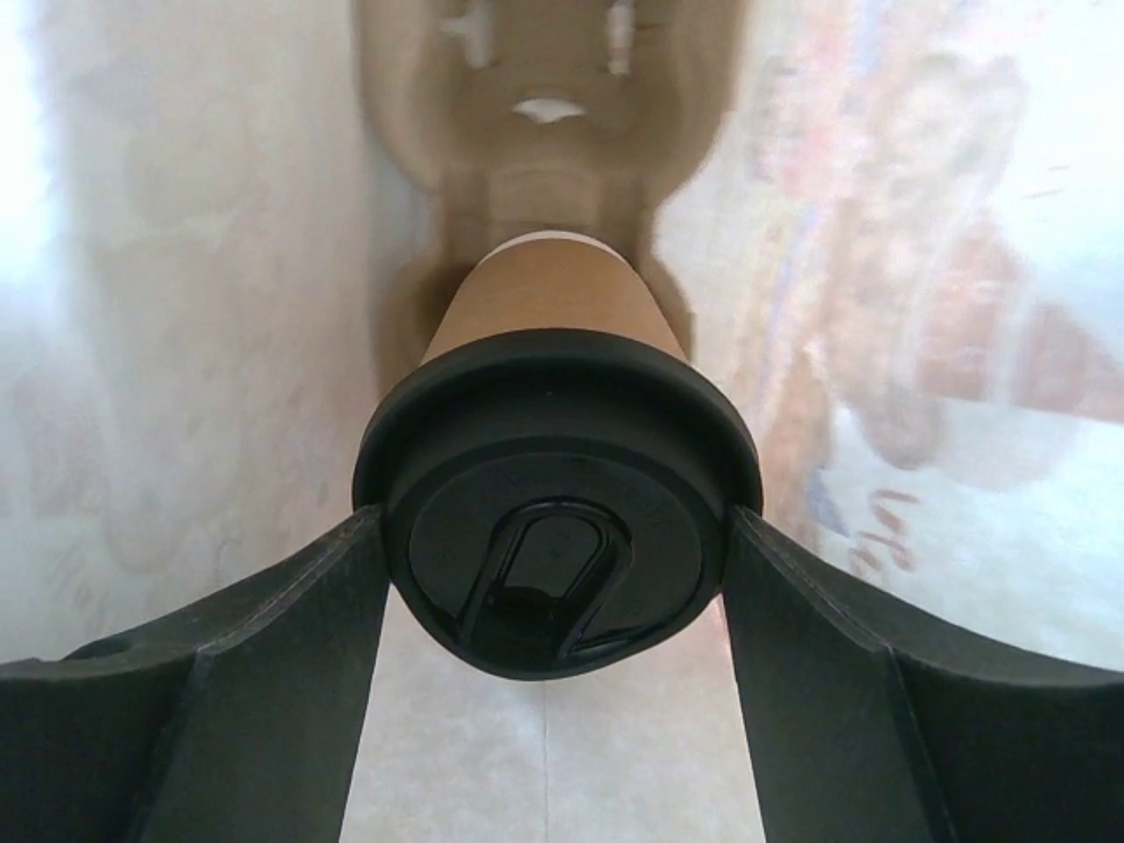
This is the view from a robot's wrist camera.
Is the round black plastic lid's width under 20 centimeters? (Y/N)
Y

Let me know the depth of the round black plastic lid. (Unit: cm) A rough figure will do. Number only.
13

